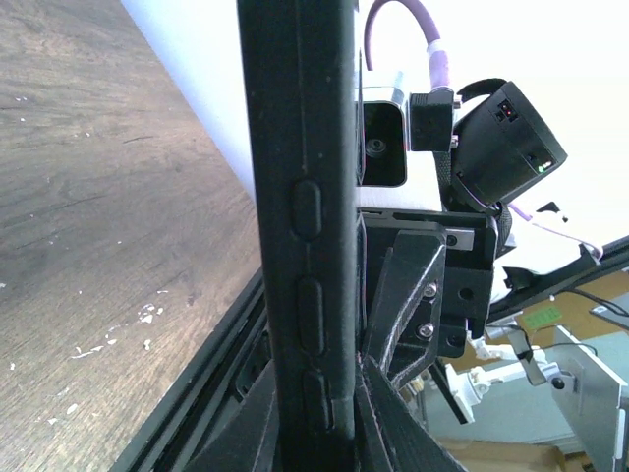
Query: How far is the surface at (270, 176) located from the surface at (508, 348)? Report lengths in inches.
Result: 56.4 inches.
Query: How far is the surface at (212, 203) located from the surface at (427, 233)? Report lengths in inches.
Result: 19.2 inches.
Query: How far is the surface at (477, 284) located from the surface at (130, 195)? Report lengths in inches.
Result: 15.9 inches.
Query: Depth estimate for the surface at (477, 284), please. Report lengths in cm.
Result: 18.5 centimeters.
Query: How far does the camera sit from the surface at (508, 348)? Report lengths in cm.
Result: 127.6 centimeters.
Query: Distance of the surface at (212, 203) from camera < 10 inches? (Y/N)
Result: N.
